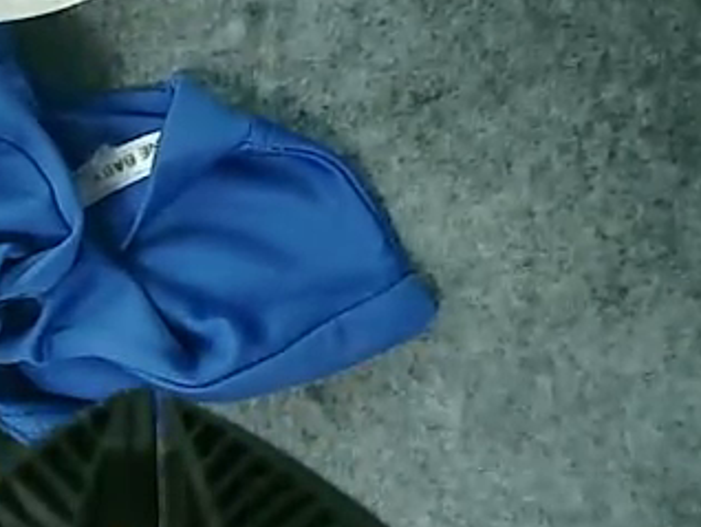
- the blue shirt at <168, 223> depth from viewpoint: 0.238 m
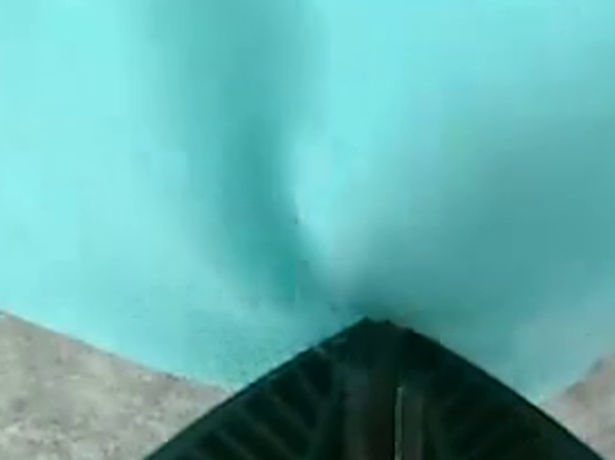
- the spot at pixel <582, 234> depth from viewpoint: 0.129 m
